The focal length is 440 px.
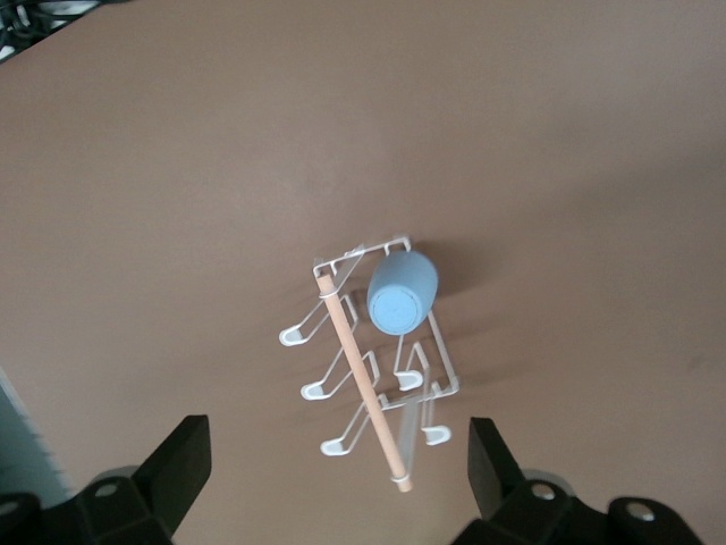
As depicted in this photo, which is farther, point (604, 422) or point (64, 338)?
point (64, 338)

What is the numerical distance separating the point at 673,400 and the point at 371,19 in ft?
1.99

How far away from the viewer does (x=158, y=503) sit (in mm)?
116

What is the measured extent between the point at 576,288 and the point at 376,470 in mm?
399

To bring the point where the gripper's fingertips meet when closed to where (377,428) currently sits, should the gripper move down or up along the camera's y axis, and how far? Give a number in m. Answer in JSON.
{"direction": "down", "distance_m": 0.094}

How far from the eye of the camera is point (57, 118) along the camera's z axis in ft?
2.00

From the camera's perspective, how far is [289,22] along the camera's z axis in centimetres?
52.4

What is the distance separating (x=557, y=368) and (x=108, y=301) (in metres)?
0.67

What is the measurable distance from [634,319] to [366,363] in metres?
0.35

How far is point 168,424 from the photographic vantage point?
72.1 cm

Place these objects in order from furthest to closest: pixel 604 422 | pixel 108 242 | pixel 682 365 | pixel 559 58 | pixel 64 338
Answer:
1. pixel 64 338
2. pixel 108 242
3. pixel 604 422
4. pixel 682 365
5. pixel 559 58

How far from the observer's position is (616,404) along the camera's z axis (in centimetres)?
58.2

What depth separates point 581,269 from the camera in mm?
543

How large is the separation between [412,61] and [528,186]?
202 millimetres

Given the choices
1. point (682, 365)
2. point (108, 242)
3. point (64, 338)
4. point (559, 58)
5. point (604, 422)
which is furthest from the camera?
point (64, 338)

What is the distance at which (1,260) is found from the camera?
69.0 centimetres

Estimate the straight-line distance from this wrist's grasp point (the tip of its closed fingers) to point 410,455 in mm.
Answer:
360

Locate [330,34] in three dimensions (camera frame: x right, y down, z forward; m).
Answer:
(-0.043, -0.289, 0.520)

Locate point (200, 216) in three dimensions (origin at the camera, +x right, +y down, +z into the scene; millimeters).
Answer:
(-232, -85, 612)

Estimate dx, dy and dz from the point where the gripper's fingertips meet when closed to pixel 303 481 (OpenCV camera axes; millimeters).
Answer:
(-92, 268, 542)

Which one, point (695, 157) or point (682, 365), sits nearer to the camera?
point (695, 157)

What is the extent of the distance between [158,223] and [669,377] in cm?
72.1

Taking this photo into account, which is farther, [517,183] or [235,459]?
[235,459]

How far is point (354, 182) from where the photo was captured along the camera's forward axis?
56.2 centimetres

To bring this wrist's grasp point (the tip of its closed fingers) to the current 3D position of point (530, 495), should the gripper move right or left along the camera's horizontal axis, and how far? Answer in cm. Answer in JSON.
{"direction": "right", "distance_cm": 4.9}

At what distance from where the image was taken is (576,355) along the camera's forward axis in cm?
57.3

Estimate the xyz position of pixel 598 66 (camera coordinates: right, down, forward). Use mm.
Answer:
(256, -233, 482)
